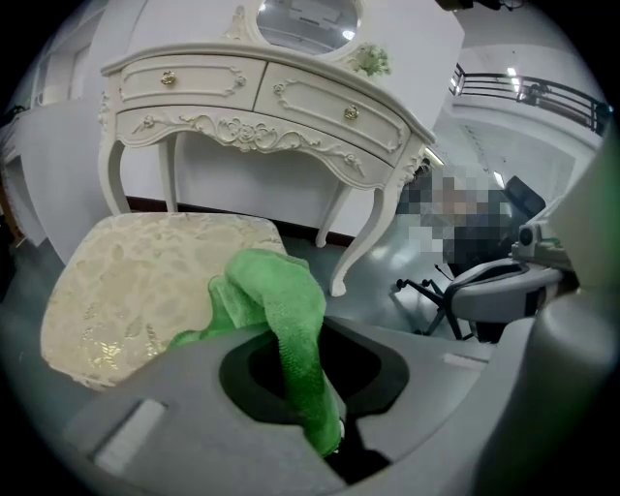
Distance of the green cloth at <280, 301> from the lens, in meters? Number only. 0.079
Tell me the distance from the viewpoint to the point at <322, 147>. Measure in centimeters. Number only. 31.2
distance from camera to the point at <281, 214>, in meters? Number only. 0.906
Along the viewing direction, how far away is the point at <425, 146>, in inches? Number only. 13.3
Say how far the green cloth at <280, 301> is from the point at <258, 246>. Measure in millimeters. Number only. 139
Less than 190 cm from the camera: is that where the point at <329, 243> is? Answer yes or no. Yes
